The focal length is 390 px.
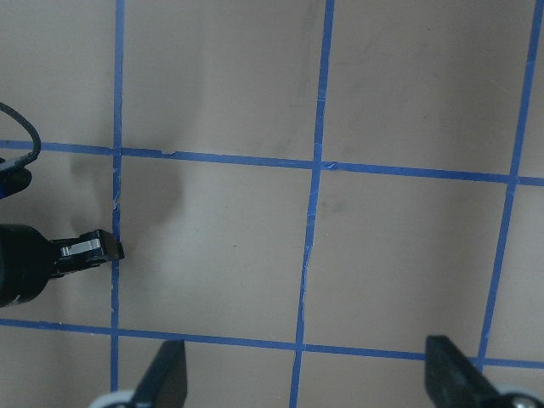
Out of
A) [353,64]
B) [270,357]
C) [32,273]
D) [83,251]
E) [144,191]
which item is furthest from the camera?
[270,357]

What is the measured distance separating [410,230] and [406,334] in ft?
0.45

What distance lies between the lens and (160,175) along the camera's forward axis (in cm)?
48.5

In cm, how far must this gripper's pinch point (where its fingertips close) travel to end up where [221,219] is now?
34.3

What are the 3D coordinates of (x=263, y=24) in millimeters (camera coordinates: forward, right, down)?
(453, -12, -208)

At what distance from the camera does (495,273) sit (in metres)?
0.49

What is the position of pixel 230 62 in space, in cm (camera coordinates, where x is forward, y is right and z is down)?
(46.1, -5.0, -16.7)

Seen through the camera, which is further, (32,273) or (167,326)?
(167,326)

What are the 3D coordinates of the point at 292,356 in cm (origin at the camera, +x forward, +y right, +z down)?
(52.0, 2.6, 19.9)

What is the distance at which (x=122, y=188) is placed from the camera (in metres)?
0.49

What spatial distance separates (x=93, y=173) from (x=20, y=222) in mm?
116

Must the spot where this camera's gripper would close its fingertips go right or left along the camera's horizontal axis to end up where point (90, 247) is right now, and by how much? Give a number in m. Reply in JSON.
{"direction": "left", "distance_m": 0.202}

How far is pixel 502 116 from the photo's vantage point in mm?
463

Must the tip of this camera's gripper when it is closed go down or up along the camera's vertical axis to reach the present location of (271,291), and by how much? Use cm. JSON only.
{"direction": "down", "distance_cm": 5.2}

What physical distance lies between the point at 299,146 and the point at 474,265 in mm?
265

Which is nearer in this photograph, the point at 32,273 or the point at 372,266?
the point at 32,273

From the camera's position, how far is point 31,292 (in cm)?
35.7

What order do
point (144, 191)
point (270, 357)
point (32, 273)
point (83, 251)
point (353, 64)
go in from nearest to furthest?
point (32, 273), point (83, 251), point (353, 64), point (144, 191), point (270, 357)

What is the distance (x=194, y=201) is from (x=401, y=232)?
0.852 feet

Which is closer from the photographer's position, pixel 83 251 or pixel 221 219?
pixel 83 251

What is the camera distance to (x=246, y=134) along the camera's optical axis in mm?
474

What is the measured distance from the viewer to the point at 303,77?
0.46 m

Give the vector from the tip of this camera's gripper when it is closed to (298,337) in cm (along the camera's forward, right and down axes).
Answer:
(35.5, 2.1, 11.5)

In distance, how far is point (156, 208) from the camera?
19.37 inches

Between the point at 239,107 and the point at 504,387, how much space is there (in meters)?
0.50

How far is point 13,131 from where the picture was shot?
1.577ft

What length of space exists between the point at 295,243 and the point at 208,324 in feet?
0.52
